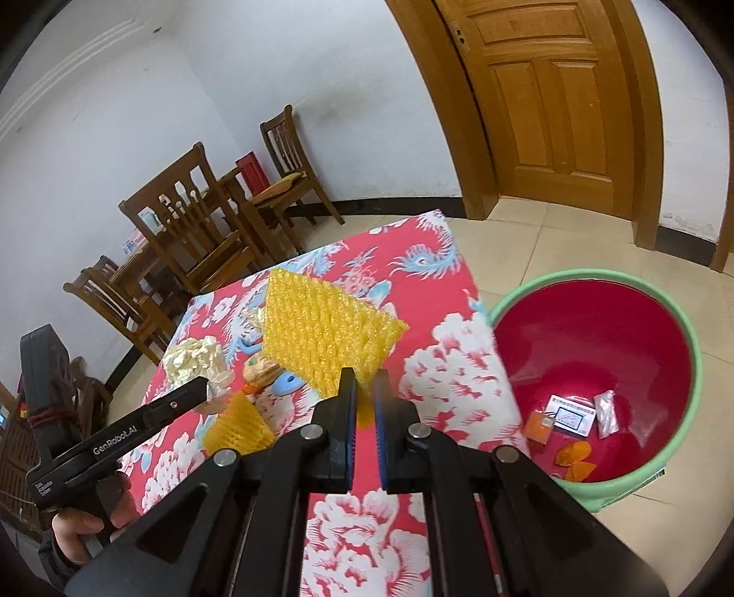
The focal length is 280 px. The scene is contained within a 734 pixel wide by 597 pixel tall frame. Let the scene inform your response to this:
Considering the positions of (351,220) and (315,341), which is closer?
(315,341)

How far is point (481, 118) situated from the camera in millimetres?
1120

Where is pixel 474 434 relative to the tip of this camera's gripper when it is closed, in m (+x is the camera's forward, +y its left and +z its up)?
(0.049, -0.078, -0.057)

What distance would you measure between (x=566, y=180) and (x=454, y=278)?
128.7 centimetres

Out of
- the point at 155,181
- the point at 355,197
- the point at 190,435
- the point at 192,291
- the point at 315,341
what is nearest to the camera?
the point at 315,341

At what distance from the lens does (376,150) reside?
4.673 ft

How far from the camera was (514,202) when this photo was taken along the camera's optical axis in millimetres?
1312

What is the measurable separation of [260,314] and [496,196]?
147.8 cm

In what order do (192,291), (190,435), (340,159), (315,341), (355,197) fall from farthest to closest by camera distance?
(355,197), (340,159), (192,291), (190,435), (315,341)

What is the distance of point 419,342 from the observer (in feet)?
0.852

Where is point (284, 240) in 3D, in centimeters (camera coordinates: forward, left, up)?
(192.2, 57.8, 45.3)

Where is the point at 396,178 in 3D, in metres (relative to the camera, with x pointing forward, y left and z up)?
(1.501, -0.180, 0.719)

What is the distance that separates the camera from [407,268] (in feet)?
1.148

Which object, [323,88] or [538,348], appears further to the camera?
[323,88]

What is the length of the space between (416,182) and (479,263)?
61.7cm

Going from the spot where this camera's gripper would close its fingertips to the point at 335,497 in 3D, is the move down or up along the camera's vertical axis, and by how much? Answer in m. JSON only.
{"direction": "down", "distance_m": 0.112}

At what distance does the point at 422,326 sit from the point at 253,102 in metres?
2.238

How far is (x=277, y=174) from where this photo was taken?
2057 mm

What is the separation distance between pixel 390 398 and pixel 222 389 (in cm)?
15.7

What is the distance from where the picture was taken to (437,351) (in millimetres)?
244

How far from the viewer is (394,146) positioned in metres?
1.330

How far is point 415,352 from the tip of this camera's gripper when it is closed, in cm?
13.3

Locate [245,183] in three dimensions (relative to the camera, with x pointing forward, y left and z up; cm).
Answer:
(222.5, 108.8, 109.9)

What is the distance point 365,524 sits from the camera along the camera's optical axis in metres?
0.157

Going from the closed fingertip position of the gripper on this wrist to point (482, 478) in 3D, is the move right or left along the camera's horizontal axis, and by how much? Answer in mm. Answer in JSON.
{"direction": "right", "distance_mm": 31}

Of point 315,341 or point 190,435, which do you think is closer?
point 315,341

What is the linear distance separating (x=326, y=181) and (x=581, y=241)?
165.4cm
